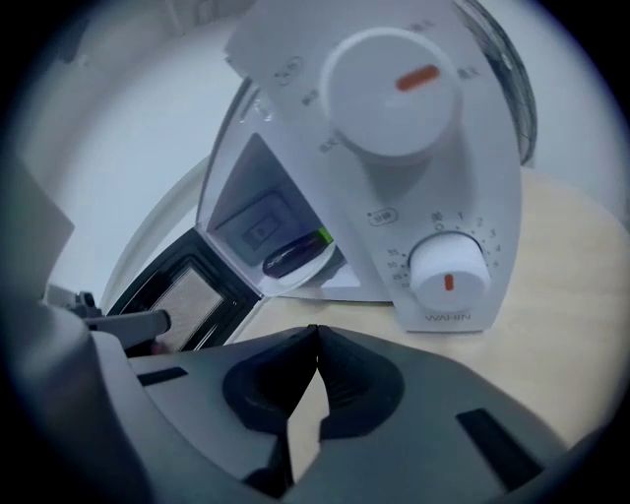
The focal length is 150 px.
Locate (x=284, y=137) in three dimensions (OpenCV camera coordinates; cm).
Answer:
(-2.3, -8.0, 8.5)

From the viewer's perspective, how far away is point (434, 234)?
0.058m

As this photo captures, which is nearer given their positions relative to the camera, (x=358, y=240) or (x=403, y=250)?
(x=403, y=250)

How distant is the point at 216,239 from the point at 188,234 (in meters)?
0.064

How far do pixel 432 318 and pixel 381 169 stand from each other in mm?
114

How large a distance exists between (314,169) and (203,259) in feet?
1.069

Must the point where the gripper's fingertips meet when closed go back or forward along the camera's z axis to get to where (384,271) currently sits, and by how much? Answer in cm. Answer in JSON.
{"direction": "back", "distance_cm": 1.9}

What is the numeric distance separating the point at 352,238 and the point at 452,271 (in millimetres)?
79

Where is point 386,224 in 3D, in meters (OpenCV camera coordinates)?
(0.033, -0.014, 0.067)

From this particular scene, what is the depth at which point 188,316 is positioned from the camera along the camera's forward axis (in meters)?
0.252

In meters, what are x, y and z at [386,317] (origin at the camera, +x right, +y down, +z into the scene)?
(0.083, 0.077, 0.162)

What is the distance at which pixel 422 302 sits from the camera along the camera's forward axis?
66 mm

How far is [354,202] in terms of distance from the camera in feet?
0.221

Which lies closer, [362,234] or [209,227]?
[362,234]

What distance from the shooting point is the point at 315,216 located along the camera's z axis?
459 mm

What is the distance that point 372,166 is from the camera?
0.053 meters

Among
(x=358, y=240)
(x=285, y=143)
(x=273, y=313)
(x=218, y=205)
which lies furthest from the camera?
(x=273, y=313)

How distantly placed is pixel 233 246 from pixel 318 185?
30.5cm

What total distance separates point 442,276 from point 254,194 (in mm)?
419

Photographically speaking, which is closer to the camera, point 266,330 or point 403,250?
point 403,250

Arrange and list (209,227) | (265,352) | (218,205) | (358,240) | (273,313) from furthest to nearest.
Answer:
(273,313) > (209,227) > (218,205) > (358,240) > (265,352)

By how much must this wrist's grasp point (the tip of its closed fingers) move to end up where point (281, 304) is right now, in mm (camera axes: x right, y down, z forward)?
(-77, 62, 216)

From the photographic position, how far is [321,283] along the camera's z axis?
0.215m

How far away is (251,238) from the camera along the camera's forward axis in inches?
15.28

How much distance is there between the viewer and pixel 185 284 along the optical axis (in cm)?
25.8

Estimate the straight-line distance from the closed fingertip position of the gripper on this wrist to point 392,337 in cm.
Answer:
10.2

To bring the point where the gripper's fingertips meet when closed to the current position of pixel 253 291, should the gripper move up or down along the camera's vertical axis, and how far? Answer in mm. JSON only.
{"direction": "down", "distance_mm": 43}
